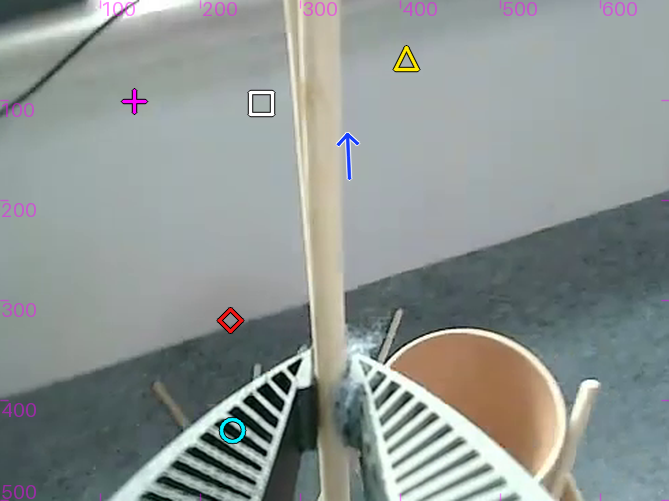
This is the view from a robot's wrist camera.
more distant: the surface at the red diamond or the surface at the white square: surface at the red diamond
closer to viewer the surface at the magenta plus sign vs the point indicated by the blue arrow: surface at the magenta plus sign
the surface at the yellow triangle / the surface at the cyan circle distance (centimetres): 34.0
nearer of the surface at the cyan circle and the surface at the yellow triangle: surface at the cyan circle
